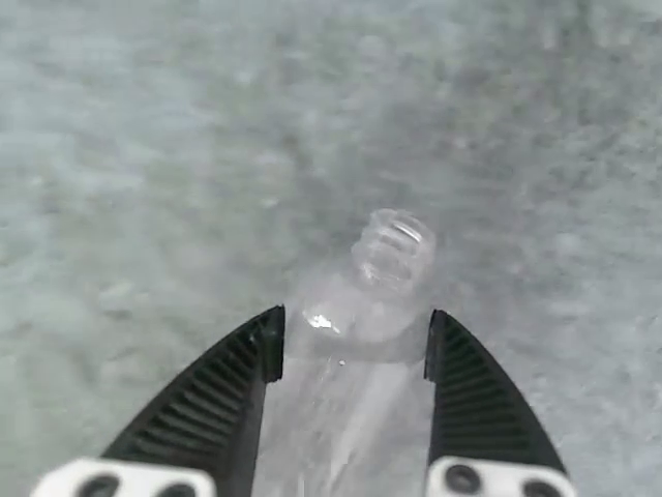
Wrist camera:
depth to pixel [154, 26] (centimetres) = 14.4
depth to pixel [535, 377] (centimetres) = 18.4
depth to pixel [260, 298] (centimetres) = 17.0
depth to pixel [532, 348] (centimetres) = 18.0
